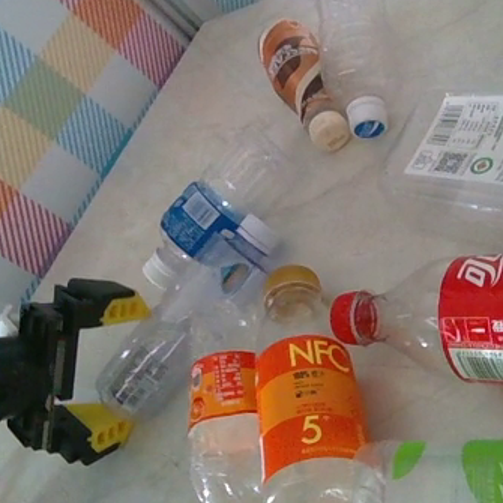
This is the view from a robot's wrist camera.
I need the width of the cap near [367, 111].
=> About 0.030 m
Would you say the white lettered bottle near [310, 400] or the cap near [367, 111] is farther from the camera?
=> The cap
